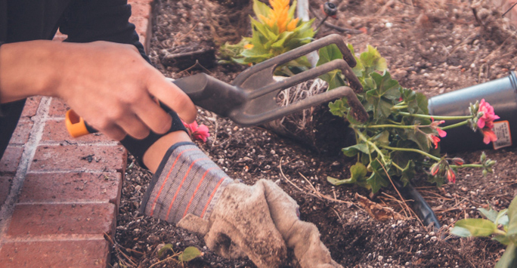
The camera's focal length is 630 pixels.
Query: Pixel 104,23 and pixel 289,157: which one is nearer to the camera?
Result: pixel 104,23
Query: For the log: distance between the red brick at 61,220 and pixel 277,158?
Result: 27.1 cm
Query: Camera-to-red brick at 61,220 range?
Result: 64.4 cm
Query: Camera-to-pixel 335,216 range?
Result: 70.9 cm
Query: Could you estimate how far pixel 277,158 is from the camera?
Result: 78.2 cm
